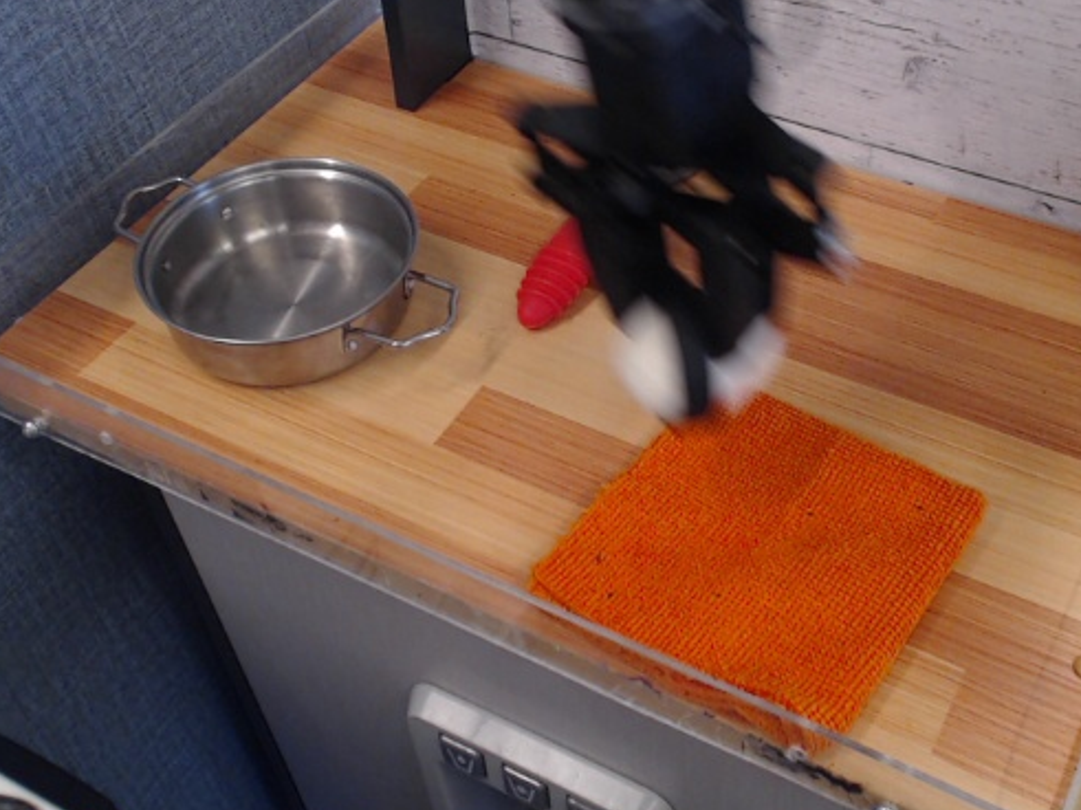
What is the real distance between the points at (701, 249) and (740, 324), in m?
0.028
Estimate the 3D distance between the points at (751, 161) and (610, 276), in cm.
6.7
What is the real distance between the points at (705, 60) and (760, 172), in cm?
3.5
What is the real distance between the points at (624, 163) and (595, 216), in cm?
2.5
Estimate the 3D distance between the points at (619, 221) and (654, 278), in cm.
3.0
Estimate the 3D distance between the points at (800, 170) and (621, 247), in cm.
7.2
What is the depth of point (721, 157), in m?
0.354
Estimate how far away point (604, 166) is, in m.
0.385
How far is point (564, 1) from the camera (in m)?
0.339
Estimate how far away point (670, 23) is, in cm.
33.7
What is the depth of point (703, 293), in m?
0.377
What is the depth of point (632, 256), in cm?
40.1
